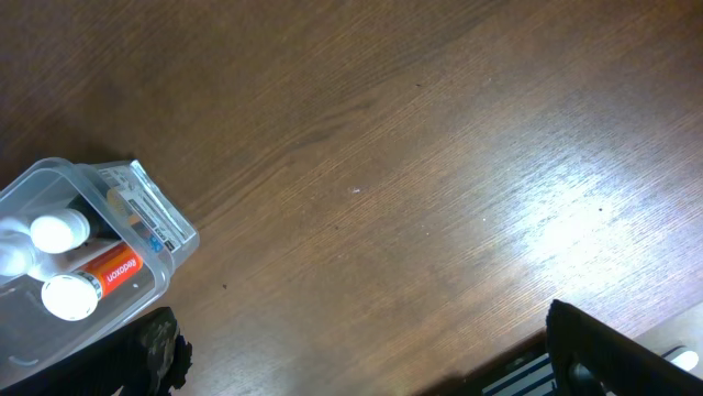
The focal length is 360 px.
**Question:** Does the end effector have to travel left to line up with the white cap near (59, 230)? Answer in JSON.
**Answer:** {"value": true}

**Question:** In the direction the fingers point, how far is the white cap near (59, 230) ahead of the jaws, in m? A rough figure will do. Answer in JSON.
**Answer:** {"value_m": 0.15}

